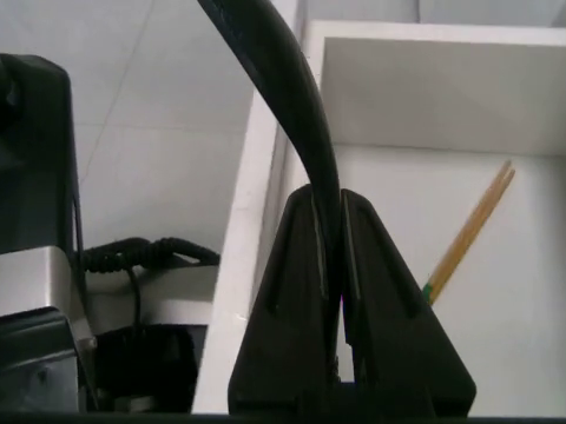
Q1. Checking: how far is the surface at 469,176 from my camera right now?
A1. 39.5 centimetres or so.

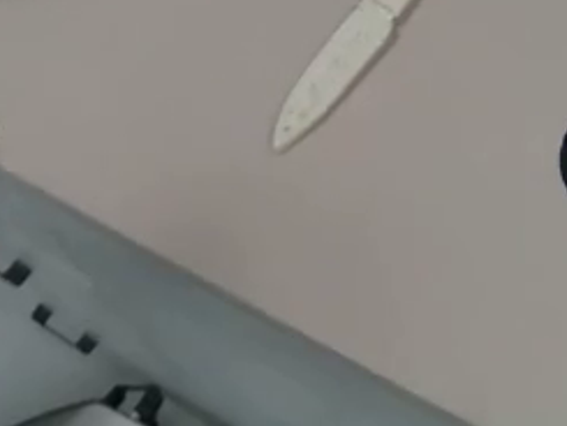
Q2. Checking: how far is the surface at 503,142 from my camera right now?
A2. 39.6 centimetres or so.

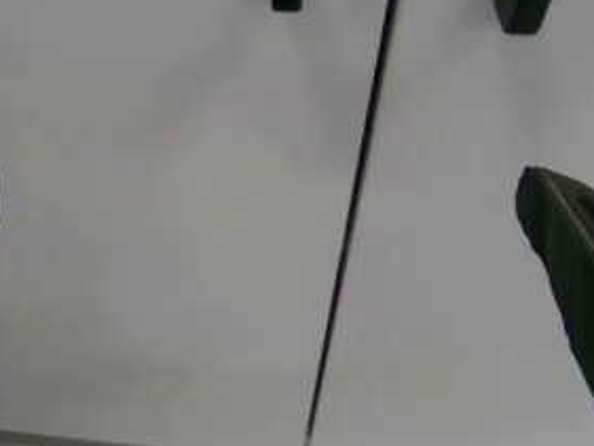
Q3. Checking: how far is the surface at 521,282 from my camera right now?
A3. 35.8 centimetres or so.

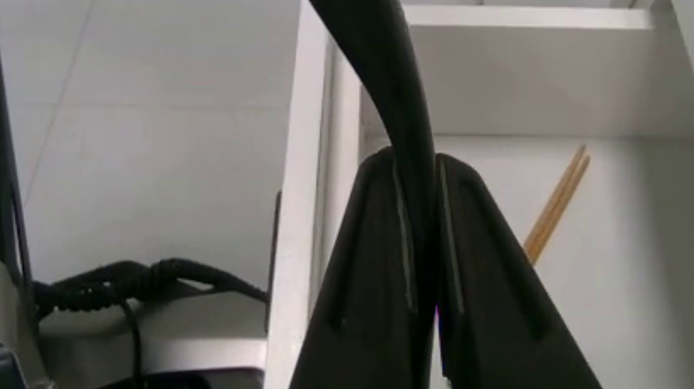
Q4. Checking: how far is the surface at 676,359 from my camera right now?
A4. 41.0 centimetres or so.

